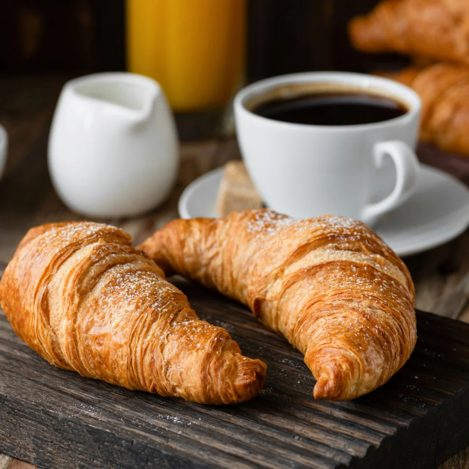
Q: wondering how long the black coffee at (333,110) is
Measure in centimeters. Leave out the unit.
A: 8.1
Q: Before I do anything, I need to know how wide the white ceramic cup at (329,149) is. Measure in centimeters. Leave out the unit.
A: 9.1
Q: I'm curious how long the cup handle at (402,177) is. Measure in centimeters. Leave out the unit.
A: 4.1
Q: gripper aperture needed for the creamer pitcher at (113,145)? Measure in centimeters. Leave out the unit.
A: 6.8
Q: What's the camera's distance to the creamer pitcher at (113,145)? Measure in centimeters. Leave out the unit.
A: 55.0
Q: How far does the black coffee at (333,110) lie from the point of view of this shot? Measure in centimeters. Leave out the unit.
A: 55.1
